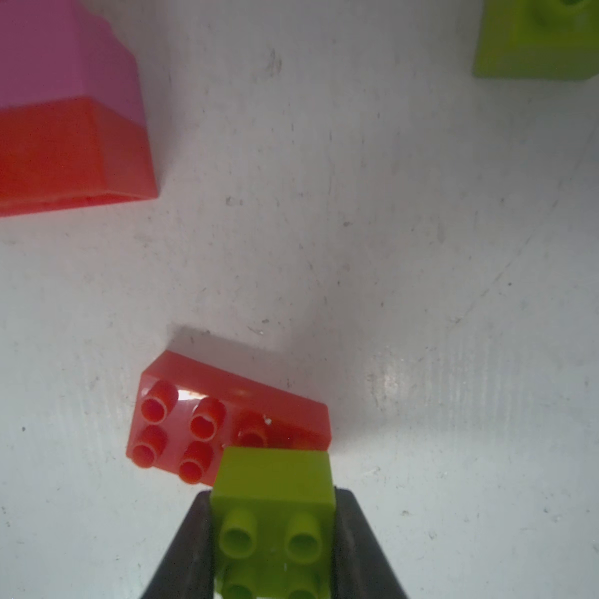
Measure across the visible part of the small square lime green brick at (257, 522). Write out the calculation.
Physical size ≈ 2.9 cm
Endpoints: (213, 522), (333, 522)
Size in the image = 333 - 213 = 120 px
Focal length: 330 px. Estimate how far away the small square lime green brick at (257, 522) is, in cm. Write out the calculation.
Depth = focal length · physical size / size in the image = 330 · 2.9 / 120 = 8.0 cm
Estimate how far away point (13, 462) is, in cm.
14.0
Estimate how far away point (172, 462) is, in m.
0.11
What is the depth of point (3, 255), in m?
0.12
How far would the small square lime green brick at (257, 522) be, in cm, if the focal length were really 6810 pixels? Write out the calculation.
Depth = focal length · physical size / size in the image = 6810 · 2.9 / 120 = 164.6 cm
